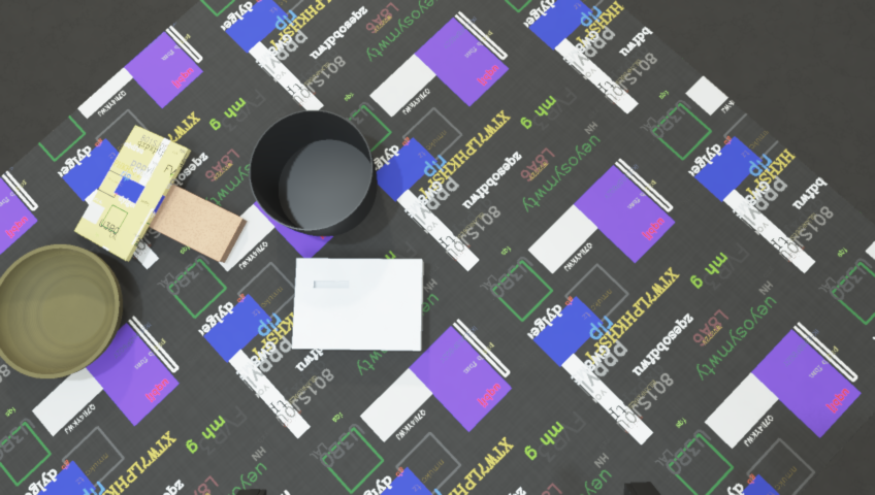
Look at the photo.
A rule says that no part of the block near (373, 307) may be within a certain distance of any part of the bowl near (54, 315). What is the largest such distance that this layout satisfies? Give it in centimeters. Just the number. 14.9
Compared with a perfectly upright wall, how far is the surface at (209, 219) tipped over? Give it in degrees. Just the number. 90
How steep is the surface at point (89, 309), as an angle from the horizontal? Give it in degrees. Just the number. 0
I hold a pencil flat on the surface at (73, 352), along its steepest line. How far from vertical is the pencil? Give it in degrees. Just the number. 61
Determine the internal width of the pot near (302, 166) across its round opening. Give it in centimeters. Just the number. 10.0
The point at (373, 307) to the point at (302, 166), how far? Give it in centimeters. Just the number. 15.1
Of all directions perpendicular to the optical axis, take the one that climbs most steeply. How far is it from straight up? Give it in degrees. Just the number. 81
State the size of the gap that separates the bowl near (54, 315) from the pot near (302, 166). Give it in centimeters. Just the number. 14.6
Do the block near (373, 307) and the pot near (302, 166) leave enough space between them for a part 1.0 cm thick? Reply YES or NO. YES.
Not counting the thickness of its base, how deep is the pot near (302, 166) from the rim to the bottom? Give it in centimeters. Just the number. 5.8
